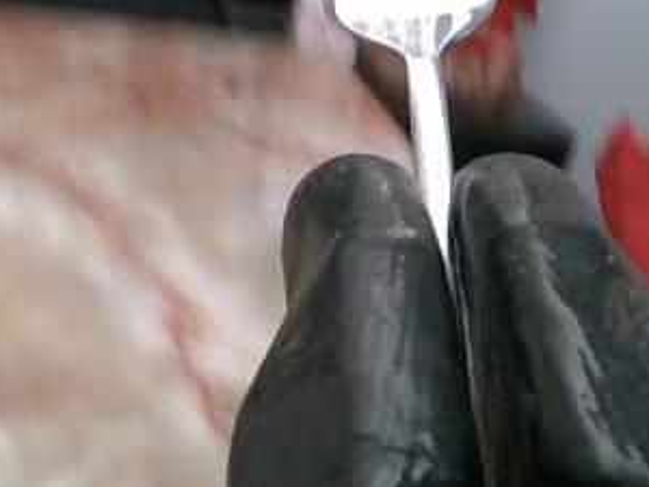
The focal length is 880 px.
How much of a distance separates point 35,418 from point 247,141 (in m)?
0.311

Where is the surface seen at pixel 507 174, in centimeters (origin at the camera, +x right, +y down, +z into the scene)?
(1.8, -0.7, 8.9)

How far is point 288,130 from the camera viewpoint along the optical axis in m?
0.635

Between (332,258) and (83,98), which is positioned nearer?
(332,258)

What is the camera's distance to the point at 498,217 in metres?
0.080

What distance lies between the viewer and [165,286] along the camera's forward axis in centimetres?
41.3

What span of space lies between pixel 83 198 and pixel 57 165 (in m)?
0.043

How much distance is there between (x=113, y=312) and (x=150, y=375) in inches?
1.82

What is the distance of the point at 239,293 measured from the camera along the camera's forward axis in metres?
0.420

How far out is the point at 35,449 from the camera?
0.997ft

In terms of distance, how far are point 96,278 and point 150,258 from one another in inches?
1.31

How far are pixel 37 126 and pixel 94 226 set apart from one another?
134mm

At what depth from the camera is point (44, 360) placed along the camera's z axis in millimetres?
348

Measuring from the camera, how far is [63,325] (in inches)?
14.59

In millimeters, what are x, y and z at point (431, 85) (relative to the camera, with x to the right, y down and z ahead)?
(15, -21, 119)

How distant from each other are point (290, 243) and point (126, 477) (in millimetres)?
232

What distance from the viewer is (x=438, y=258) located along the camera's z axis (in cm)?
8.3

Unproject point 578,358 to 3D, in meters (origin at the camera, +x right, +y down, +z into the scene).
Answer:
(0.018, 0.008, 0.062)

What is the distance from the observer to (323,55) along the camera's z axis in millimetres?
859
